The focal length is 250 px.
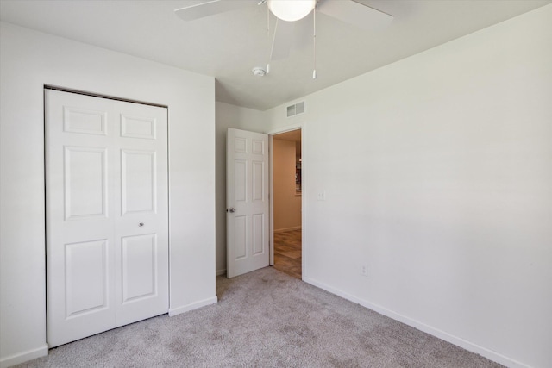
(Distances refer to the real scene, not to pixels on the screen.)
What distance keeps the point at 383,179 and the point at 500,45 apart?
4.30 feet

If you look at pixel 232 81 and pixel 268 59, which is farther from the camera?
pixel 232 81

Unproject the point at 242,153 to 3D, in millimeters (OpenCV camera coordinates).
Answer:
(-480, -436, 3582)

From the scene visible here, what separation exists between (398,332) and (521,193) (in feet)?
4.78

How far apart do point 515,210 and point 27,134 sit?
3.60 meters

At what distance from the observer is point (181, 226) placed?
2.53 metres

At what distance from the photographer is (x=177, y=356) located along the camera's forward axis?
1.88 m

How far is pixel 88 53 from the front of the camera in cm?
207

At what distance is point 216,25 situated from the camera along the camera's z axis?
1.80 metres

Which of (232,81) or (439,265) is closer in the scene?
(439,265)

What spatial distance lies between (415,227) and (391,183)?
0.46 m

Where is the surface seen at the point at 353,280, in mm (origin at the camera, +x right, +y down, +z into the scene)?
(858, 1073, 2756)

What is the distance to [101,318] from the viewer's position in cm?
216

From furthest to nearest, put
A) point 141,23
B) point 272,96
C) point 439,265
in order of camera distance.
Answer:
point 272,96 > point 439,265 > point 141,23

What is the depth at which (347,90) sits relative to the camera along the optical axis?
2824mm

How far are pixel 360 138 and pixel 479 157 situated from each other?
105cm

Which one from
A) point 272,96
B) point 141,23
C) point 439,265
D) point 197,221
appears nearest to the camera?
point 141,23

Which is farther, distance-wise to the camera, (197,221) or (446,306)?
(197,221)

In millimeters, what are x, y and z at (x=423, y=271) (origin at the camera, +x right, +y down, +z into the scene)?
(1310, 779, 2197)

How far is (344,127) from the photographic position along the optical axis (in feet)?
9.34

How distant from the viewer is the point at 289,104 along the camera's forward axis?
3547mm

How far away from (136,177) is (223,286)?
1721 millimetres

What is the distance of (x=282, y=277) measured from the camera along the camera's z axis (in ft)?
11.4
